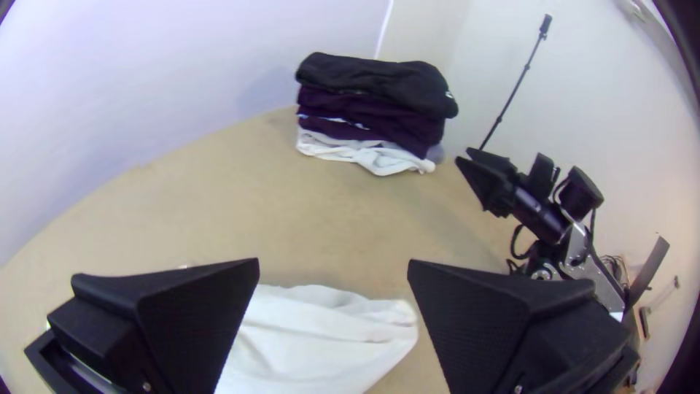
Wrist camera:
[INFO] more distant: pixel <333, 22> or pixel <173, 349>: pixel <333, 22>
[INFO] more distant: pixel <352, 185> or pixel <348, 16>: pixel <348, 16>
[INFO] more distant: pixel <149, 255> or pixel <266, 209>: pixel <266, 209>
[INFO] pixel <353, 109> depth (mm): 442
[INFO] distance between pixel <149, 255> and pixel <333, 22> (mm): 803
